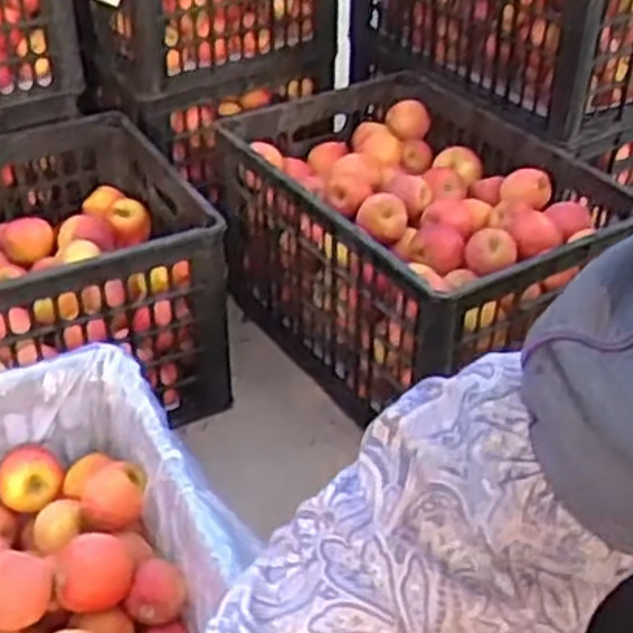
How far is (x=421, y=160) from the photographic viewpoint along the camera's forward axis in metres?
1.354

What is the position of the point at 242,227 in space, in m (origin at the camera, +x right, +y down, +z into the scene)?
(-0.103, -0.124, 1.326)

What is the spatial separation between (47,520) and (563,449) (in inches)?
23.79

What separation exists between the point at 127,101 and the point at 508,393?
113.8cm

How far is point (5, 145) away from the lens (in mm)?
1265

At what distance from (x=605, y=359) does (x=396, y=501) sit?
0.108 metres

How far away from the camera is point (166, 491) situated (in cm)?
77.1

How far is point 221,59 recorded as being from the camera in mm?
1408

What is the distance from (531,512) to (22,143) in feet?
3.531

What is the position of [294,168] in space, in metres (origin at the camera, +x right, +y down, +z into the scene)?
(-0.031, -0.202, 1.298)

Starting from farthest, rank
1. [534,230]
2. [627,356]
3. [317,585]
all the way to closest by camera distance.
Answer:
[534,230] > [317,585] > [627,356]

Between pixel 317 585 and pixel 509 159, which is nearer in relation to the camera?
pixel 317 585

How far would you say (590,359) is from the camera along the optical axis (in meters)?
0.326

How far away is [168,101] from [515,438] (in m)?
1.092

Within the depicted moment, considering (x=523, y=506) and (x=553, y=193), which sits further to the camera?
(x=553, y=193)

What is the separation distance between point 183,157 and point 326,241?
1.328 ft

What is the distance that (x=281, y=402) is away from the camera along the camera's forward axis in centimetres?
122.0

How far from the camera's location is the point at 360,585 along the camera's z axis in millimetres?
384

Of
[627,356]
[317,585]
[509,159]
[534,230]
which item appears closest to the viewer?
[627,356]

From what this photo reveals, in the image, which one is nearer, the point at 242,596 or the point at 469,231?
the point at 242,596

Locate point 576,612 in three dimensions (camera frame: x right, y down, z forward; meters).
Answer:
(0.107, 0.121, 0.388)

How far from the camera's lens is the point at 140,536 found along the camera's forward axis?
829mm

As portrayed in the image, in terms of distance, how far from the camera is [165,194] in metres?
1.215
